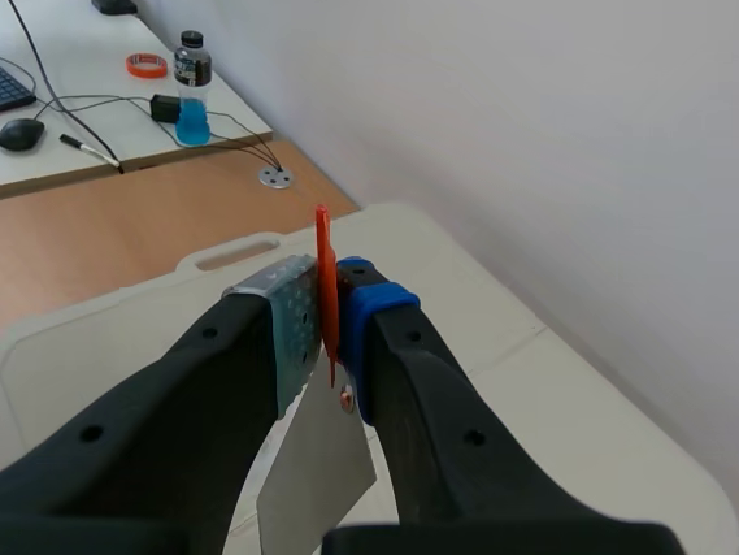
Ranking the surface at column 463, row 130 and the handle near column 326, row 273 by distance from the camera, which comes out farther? the surface at column 463, row 130
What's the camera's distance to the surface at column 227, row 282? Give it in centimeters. approx. 56.2 centimeters
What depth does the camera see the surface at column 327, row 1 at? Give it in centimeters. approx. 88.8 centimeters
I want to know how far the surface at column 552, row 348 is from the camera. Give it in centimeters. approx. 60.0 centimeters
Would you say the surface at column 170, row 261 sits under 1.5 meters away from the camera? yep
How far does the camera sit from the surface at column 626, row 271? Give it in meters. approx. 0.640 meters
